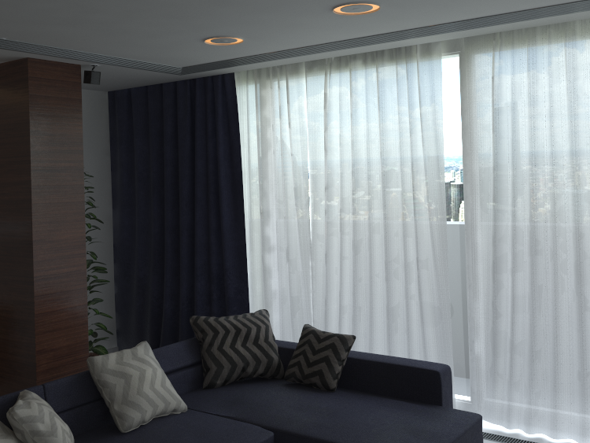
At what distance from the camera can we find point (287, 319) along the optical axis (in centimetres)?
565

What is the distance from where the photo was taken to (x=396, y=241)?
5071 millimetres

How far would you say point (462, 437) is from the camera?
380 centimetres

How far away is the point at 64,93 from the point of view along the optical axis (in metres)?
4.87

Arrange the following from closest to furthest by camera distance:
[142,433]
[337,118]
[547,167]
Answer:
[142,433] < [547,167] < [337,118]

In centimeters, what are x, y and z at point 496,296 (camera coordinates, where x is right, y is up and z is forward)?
(129, -47, 458)

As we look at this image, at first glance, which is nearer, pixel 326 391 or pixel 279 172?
pixel 326 391

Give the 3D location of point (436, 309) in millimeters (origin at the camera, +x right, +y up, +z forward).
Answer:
(975, -606, 4942)

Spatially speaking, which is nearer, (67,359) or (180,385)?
(180,385)

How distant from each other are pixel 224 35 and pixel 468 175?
190 centimetres

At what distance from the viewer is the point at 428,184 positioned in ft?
15.9

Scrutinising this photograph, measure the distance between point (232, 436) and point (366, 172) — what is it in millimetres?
2236

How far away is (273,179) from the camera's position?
18.6 ft

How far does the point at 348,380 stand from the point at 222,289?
174 cm

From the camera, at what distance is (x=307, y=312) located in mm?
5524

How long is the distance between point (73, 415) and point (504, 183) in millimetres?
2958

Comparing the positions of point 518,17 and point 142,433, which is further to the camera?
point 518,17

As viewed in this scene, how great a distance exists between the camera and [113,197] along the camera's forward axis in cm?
659

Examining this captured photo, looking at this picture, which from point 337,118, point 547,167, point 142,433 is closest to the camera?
point 142,433

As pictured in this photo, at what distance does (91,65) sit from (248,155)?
4.78ft

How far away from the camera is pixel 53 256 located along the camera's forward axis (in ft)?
15.9

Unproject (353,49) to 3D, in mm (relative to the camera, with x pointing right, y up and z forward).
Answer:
(412, 1204, 4839)

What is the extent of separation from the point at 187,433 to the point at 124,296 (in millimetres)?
3038
